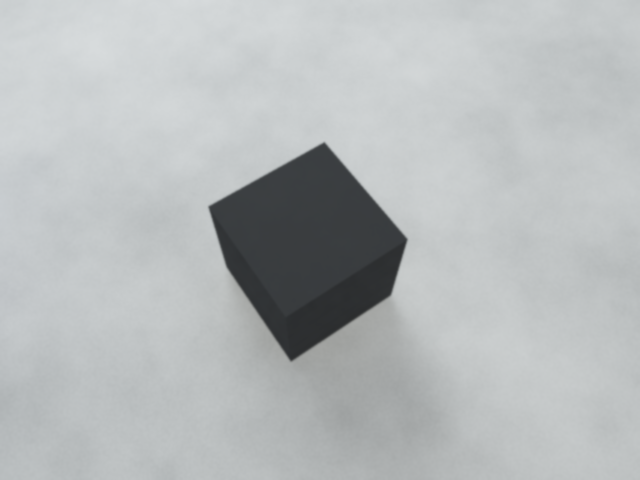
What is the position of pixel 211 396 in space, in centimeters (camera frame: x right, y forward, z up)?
(-3.9, 21.7, -5.6)

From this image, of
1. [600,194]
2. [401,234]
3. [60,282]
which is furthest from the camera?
[600,194]

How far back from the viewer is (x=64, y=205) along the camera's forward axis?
25.4cm

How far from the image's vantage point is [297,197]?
20.2 cm

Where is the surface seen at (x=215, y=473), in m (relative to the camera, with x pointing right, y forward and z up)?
(-0.036, 0.205, -0.079)

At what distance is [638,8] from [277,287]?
0.256 metres

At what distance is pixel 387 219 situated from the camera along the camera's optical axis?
0.198 m

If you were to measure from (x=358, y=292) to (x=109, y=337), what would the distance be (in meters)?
0.097

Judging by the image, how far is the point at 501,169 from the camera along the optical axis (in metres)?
0.265

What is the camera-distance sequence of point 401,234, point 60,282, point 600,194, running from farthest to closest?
point 600,194 → point 60,282 → point 401,234

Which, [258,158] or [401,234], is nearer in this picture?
[401,234]

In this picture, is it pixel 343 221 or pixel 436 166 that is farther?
pixel 436 166

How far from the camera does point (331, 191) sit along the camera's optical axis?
0.665 ft

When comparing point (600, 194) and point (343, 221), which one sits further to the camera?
point (600, 194)

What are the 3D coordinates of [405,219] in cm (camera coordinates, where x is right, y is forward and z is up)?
(3.6, 25.2, 0.9)

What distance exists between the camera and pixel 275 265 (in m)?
0.190

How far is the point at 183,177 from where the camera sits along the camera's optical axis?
0.857 ft

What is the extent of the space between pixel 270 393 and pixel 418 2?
21.4cm

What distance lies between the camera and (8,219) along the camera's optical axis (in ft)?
0.822

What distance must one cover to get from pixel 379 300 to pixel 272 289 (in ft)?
0.195

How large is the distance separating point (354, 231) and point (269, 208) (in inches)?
1.15

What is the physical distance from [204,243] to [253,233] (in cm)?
5.7

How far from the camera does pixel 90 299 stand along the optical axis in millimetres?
234
